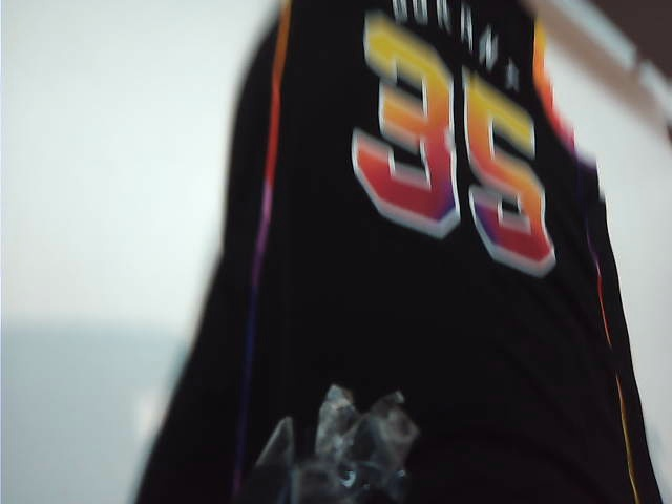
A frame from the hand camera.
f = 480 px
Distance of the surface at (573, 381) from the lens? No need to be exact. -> Approx. 39 centimeters
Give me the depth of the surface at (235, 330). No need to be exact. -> Approx. 22 centimeters
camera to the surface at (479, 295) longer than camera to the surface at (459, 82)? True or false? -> False
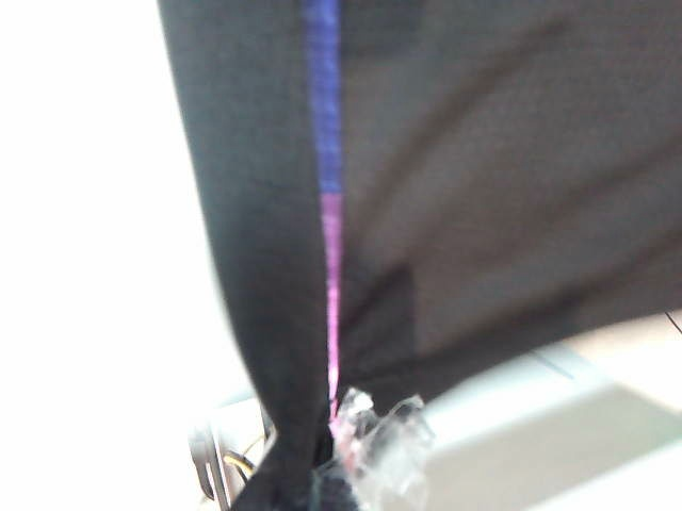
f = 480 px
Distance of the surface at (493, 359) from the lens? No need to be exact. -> Approx. 17 centimeters
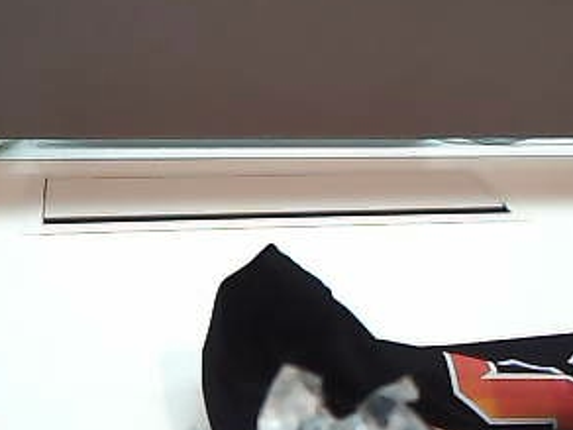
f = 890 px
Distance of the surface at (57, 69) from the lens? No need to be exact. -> Approx. 73 centimeters
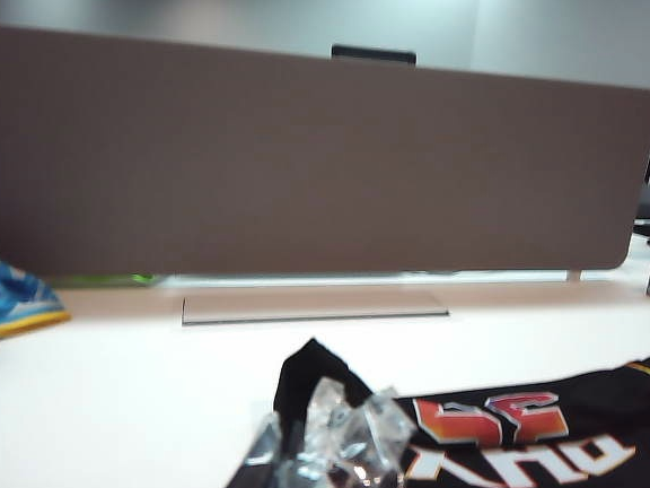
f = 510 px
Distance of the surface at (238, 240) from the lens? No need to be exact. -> Approx. 76 centimeters
